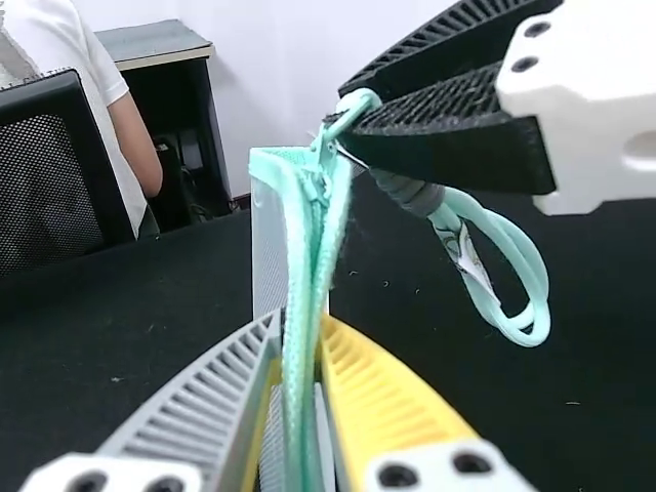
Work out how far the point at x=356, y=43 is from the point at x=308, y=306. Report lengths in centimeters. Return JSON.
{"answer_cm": 137.0}

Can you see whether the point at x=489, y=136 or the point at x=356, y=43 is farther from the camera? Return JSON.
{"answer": "point at x=356, y=43"}

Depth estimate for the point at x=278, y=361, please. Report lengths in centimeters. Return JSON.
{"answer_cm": 11.5}

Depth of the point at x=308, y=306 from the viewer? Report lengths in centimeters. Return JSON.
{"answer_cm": 11.6}

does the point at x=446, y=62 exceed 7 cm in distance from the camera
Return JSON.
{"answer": true}

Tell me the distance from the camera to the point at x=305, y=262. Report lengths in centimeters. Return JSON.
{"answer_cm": 12.0}

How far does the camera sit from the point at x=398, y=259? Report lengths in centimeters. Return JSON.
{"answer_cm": 41.7}

